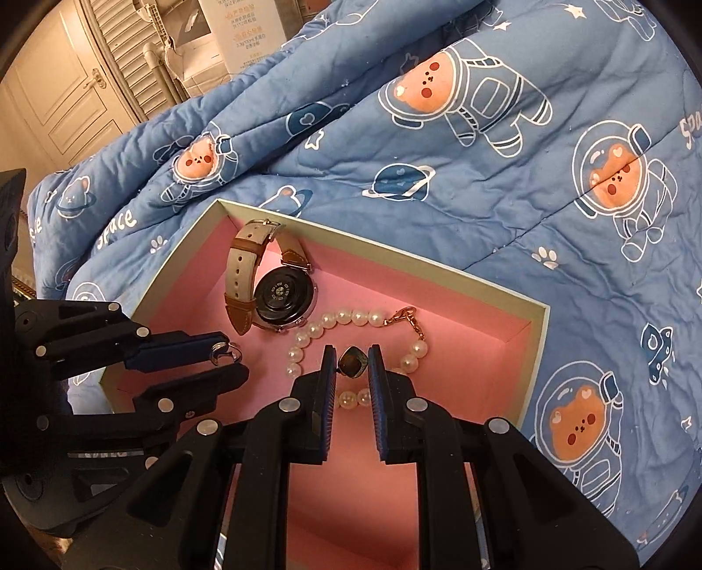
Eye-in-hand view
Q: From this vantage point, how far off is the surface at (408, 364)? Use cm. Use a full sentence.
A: From where the picture was taken, the surface at (408, 364) is about 13.5 centimeters away.
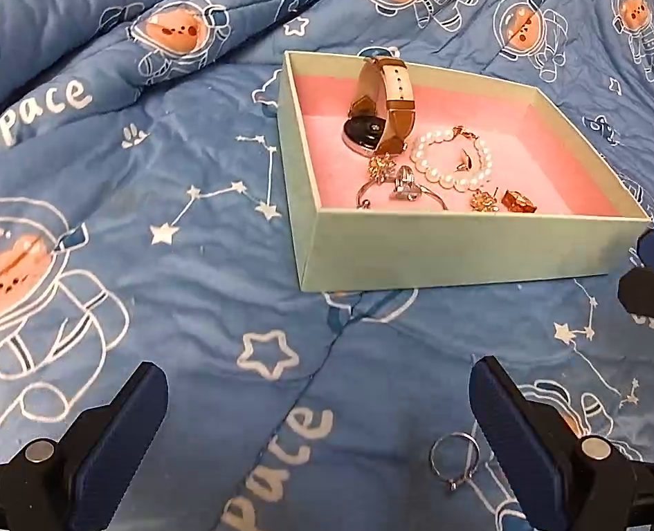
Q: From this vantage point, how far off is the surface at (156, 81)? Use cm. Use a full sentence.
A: From where the picture was taken, the surface at (156, 81) is about 24.4 centimeters away.
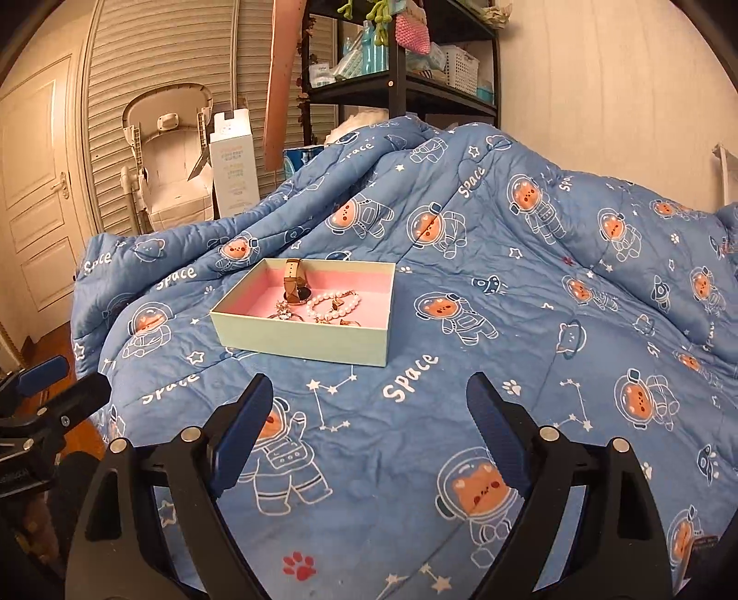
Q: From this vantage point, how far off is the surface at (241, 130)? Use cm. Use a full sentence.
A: From where the picture was taken, the surface at (241, 130) is about 57.2 centimeters away.
